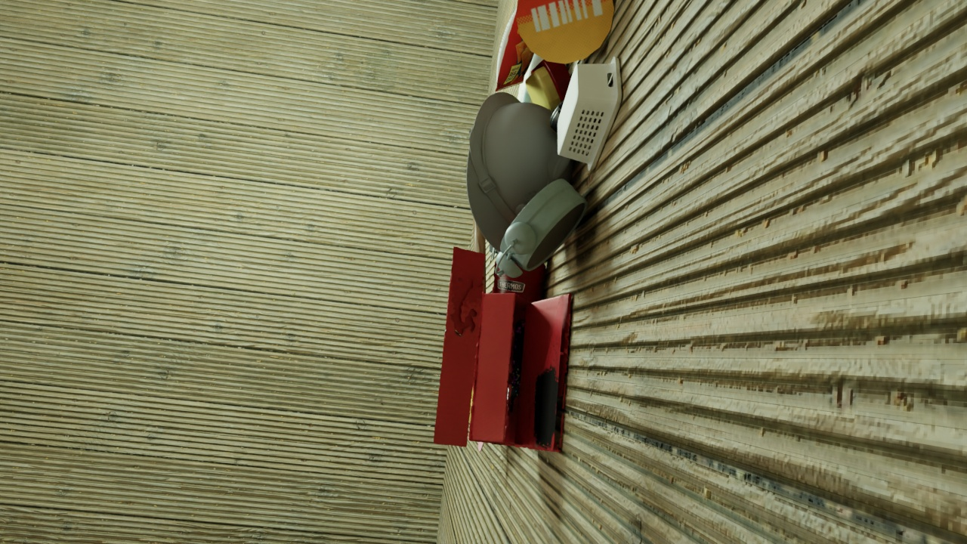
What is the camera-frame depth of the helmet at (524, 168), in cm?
100.1
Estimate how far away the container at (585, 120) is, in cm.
85.8
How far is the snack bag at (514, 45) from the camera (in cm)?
106.1
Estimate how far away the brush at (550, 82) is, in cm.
109.3
